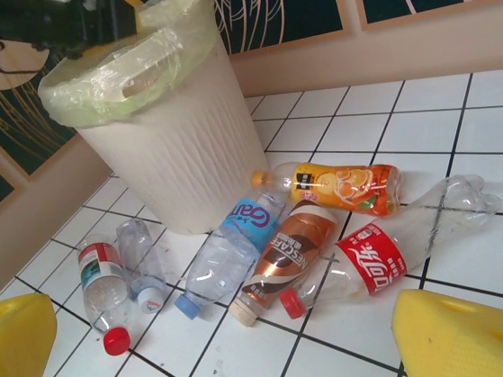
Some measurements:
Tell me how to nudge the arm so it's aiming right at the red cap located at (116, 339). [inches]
4.8 in to the left, then 11.6 in down
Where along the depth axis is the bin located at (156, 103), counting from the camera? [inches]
16.4 in
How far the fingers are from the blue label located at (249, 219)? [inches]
14.2 in
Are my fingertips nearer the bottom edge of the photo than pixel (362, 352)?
no
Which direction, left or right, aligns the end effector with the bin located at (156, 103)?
left
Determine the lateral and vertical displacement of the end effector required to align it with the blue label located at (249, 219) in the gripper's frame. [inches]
1.6 in to the right, then 6.9 in down
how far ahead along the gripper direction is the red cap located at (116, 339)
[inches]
9.1 in
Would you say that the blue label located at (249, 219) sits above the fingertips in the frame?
yes
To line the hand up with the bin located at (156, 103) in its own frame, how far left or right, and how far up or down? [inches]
2.8 in to the left, then 1.4 in down
